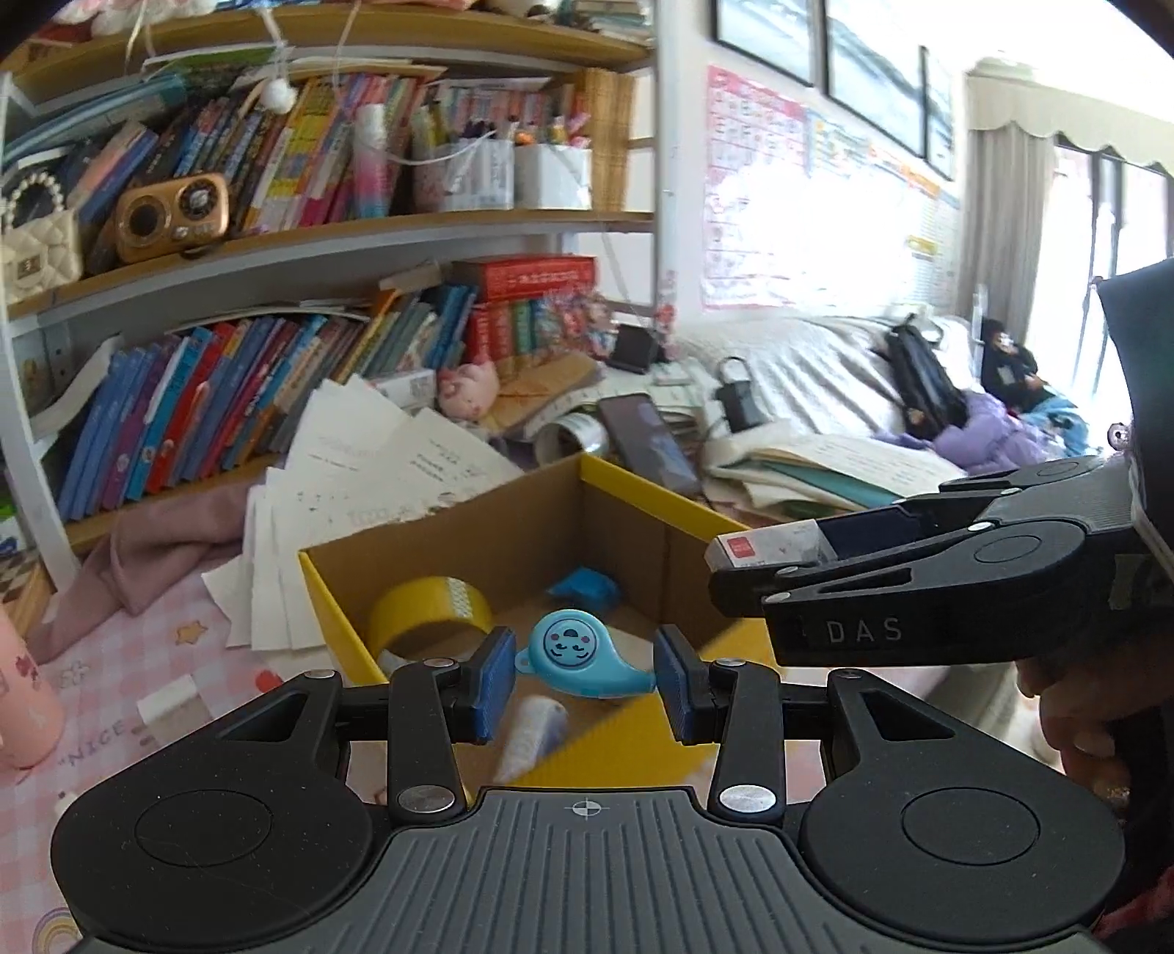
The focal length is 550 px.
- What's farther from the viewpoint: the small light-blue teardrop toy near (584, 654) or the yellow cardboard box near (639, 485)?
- The yellow cardboard box is farther.
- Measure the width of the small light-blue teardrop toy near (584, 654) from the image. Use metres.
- Looks like 0.021 metres.
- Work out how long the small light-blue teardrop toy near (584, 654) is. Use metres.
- I'd say 0.037 metres.
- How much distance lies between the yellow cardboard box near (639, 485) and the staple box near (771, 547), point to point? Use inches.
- Looks like 7.5 inches.
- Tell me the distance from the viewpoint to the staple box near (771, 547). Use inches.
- The depth is 8.5 inches.
